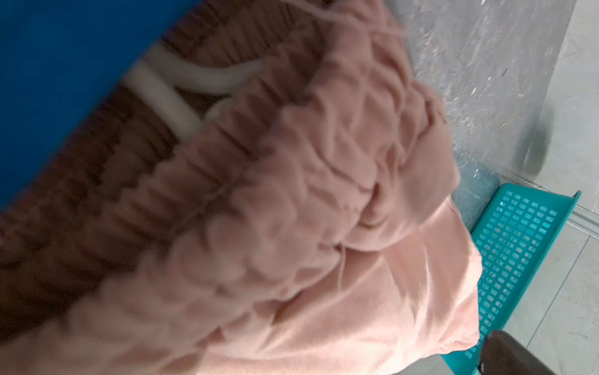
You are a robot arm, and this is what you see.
> Depth reading at the spot at (420, 31) in mm?
About 148 mm
> Taking the spot at (504, 311) as the reference, how far behind it is the spot at (570, 285) in depth in mm?
About 220 mm
> Measure the spot at (474, 185) to the spot at (570, 285), straight line. Give it in mm.
About 522 mm
> How far into the scene is the spot at (541, 166), counting from the camera in mm?
About 683 mm
> camera to the spot at (474, 185) longer than camera to the spot at (474, 229)? True or false?
False
> I want to know how far the spot at (465, 39) is from the camera. Give it in mm.
About 186 mm
> how far is it the spot at (474, 229) to the spot at (541, 166)
Give it in mm.
About 275 mm
